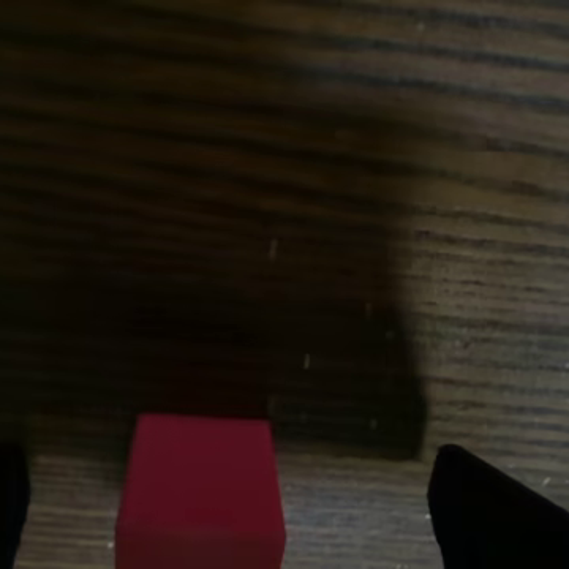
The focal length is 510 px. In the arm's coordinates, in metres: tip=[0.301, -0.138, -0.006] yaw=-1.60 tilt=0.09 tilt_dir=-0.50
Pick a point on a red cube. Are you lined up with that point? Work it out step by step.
Red cube: pixel (199, 490)
Spot straight below the gripper: (225, 474)
Gap right in the picture ≈ -0.004 m
Gap up in the picture ≈ 0.009 m (as if seen from straight overhead; perspective puts the point's pixel below the landing spot)
Picture right, in the arm's axes = (cos(yaw), sin(yaw)) = (cos(-1.60), sin(-1.60)) = (-0.029, -1.000)
Picture up, in the arm's axes = (-sin(yaw), cos(yaw)) = (1.000, -0.029)
Move = gap right × picture right + gap up × picture up = -0.004 × (-0.029, -1.000) + 0.009 × (1.000, -0.029) = (0.009, 0.004) m
New position = tip + move = (0.301, -0.138) + (0.009, 0.004) = (0.310, -0.134) m
Length of the move = √(0.009² + 0.004²) = 0.010 m
Lined up (within 0.02 m)? 0.010 < 0.02, so yes
